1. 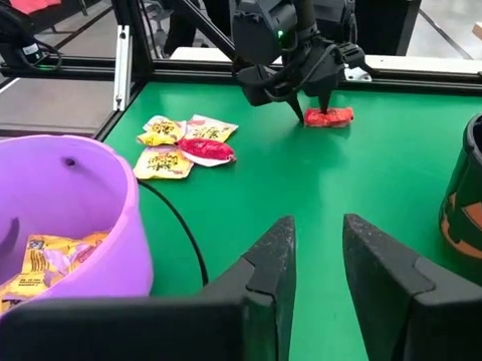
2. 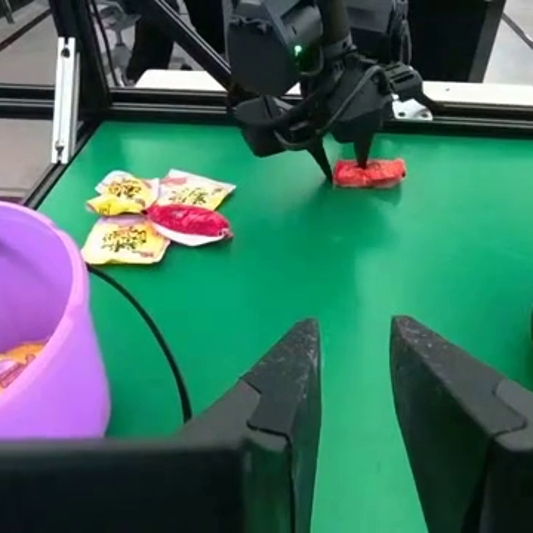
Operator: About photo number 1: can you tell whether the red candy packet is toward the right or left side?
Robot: right
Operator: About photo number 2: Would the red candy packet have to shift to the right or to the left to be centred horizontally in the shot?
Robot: left
